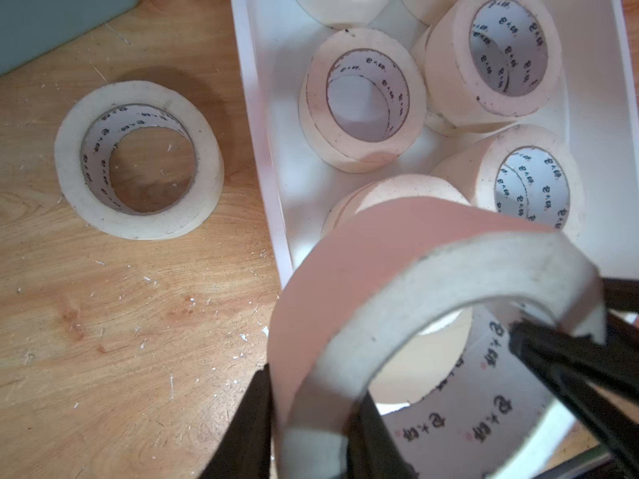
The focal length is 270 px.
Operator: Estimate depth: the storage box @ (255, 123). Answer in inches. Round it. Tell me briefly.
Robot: The estimated depth of the storage box @ (255, 123) from the camera is 6 in.
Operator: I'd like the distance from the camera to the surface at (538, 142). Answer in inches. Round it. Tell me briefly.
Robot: In this image, the depth of the surface at (538, 142) is roughly 10 in.
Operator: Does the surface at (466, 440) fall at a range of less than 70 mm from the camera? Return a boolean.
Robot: false
